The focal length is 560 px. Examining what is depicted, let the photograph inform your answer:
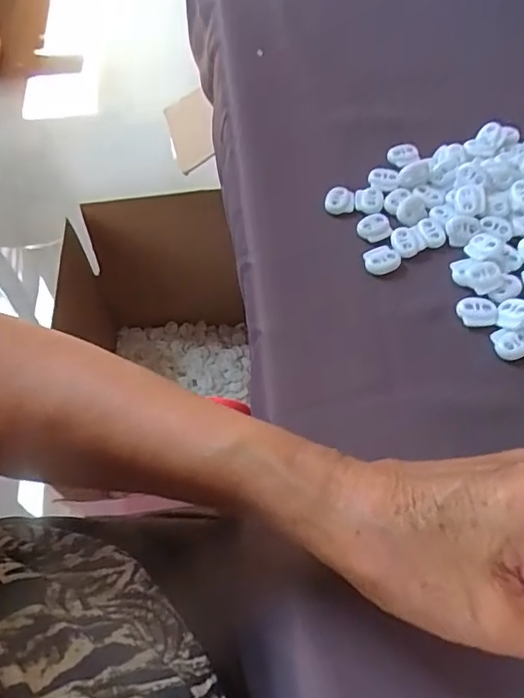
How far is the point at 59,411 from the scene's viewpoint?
0.242 m

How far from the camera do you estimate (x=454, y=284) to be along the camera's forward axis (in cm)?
33.8

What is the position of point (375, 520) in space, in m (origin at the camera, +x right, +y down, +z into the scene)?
(0.039, 0.059, 0.192)

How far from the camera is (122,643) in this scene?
0.249 m

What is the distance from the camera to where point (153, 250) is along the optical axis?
31.52 inches

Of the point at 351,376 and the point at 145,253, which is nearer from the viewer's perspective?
the point at 351,376

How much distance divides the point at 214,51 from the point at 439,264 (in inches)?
13.20

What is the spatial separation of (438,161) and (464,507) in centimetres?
27.7

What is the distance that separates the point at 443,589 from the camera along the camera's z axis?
0.182 metres

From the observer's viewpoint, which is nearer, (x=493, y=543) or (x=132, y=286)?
(x=493, y=543)

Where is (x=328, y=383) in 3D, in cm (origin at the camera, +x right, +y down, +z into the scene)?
(3.7, 1.9, 30.8)

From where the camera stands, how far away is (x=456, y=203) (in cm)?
36.8

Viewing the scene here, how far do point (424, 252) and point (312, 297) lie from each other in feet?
0.272

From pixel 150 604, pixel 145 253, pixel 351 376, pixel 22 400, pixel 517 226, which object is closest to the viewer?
pixel 22 400

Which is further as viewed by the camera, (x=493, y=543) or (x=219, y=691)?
(x=219, y=691)

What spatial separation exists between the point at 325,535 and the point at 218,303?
2.375ft

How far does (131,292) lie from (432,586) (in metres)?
0.742

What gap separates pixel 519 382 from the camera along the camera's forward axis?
0.998 feet

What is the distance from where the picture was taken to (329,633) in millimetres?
249

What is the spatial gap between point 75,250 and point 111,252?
5.4 centimetres

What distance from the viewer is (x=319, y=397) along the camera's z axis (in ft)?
1.004

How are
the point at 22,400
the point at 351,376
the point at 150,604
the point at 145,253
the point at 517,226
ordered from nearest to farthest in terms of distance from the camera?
1. the point at 22,400
2. the point at 150,604
3. the point at 351,376
4. the point at 517,226
5. the point at 145,253

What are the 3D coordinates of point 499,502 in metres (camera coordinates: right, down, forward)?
(0.078, 0.051, 0.184)
